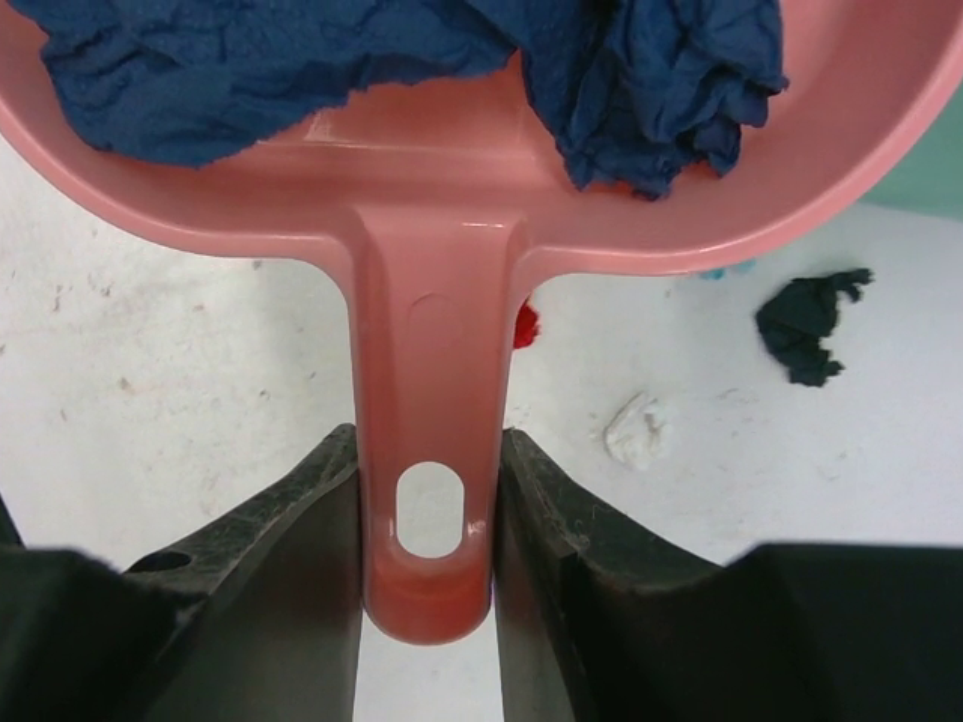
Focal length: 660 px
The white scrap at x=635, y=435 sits 40.6 centimeters from the camera.
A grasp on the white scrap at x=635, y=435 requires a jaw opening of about 4.1 centimeters.
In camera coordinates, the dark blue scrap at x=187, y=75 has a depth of 9.9 centimeters.
